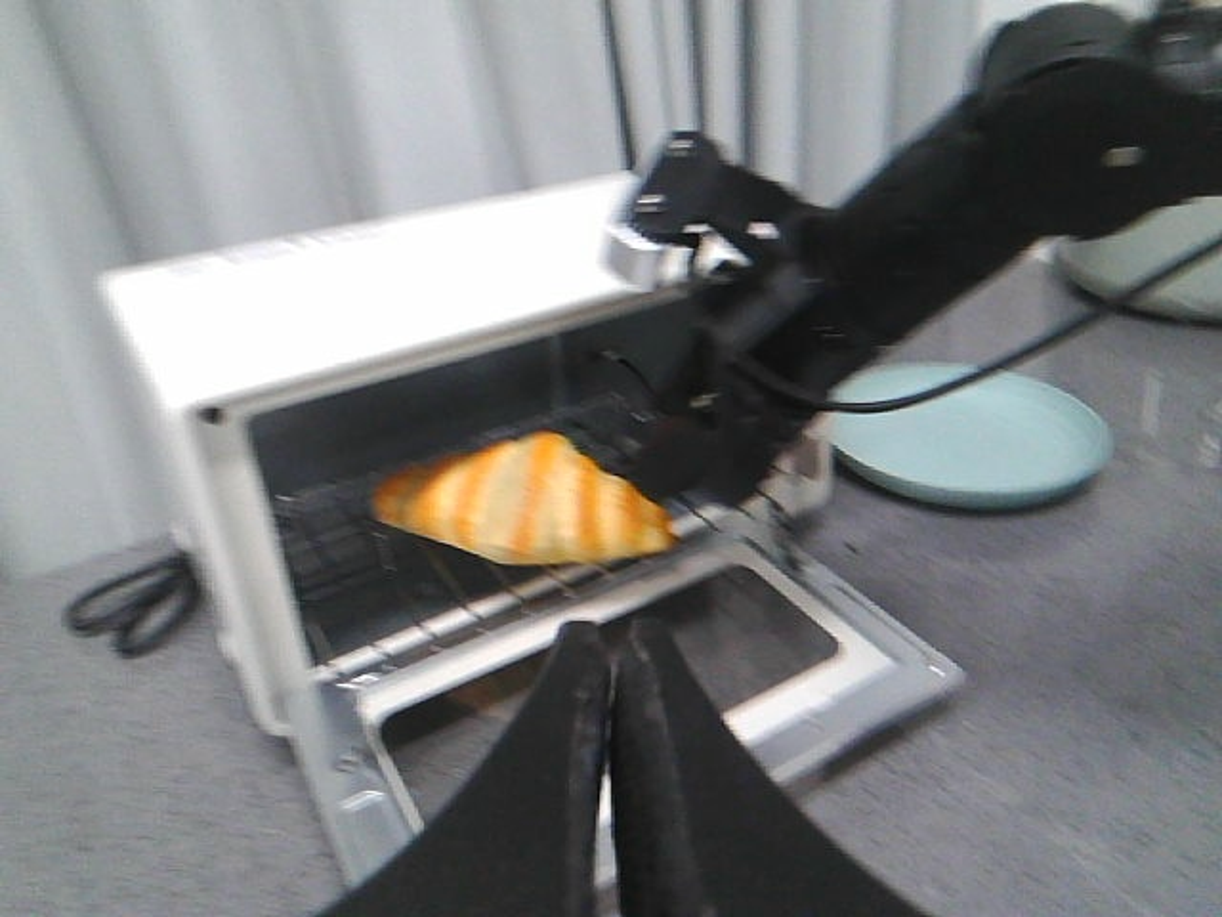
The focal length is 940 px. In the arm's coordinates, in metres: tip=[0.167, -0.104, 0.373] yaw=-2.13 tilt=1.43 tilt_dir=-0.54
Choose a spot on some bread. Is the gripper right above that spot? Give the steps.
Bread: at (520, 501)
Where the gripper would land: below the picture
Gap right in the picture ~ -0.050 m
Gap up in the picture ~ 0.292 m
Picture right, in the arm's axes = (cos(yaw), sin(yaw)) = (cos(-2.13), sin(-2.13)) = (-0.531, -0.848)
Picture up, in the arm's axes = (-sin(yaw), cos(yaw)) = (0.848, -0.531)
Move = gap right * picture right + gap up * picture up = -0.050 * (-0.531, -0.848) + 0.292 * (0.848, -0.531) = (0.274, -0.113) m
Target = tip + move = (0.167, -0.104) + (0.274, -0.113) = (0.441, -0.217) m
Length of the move = sqrt(0.274**2 + (-0.113)**2) = 0.296 m
Lined up (within 0.02 m)? 0.296 >= 0.02, so no
